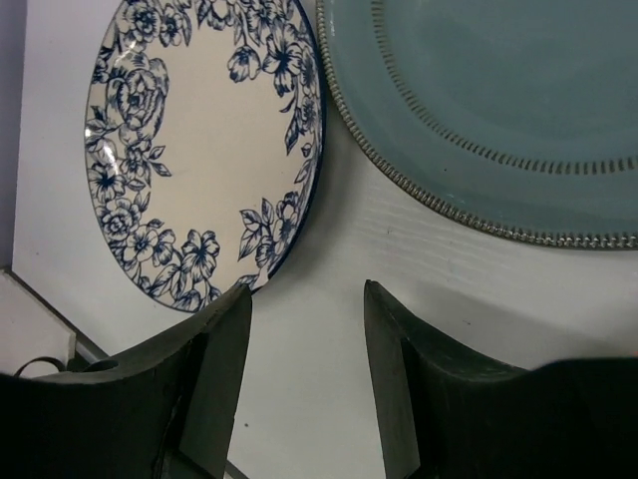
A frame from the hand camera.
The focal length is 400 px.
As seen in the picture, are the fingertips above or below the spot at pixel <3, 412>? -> above
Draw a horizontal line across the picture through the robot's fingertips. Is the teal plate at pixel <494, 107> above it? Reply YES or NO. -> YES
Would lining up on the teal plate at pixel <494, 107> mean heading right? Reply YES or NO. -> YES
